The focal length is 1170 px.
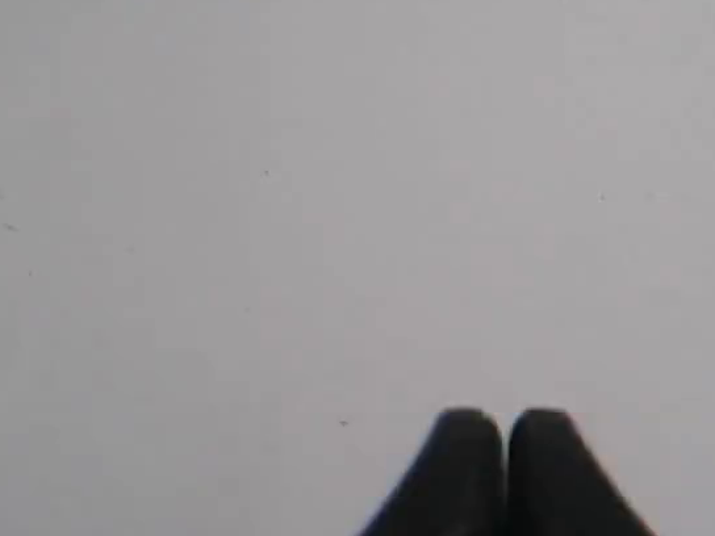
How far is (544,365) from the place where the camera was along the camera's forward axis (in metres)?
0.38

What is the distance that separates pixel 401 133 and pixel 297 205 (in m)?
0.07

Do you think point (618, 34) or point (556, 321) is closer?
point (556, 321)

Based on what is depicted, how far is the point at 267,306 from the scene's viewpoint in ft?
1.27

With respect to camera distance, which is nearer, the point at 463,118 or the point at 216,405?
the point at 216,405

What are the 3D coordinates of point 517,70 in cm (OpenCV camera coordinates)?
(7.4, -9.2, 53.8)

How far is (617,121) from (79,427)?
0.917 ft

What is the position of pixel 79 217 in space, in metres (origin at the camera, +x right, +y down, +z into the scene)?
(-0.094, -0.017, 0.415)

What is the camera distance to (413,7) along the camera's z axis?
577 millimetres

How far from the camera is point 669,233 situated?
44.5 cm

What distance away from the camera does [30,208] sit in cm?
41.6

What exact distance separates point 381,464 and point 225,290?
0.09m

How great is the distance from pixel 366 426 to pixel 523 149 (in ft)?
0.58

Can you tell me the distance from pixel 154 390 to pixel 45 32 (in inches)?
8.66

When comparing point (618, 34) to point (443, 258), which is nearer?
point (443, 258)

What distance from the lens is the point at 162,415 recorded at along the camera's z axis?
13.58 inches

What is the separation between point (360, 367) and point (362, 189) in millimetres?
98

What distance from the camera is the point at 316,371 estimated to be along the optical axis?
366mm

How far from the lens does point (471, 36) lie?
0.56 meters

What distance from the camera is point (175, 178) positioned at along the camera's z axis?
440 mm

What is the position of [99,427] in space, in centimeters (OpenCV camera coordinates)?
(-7.1, 4.4, 34.0)
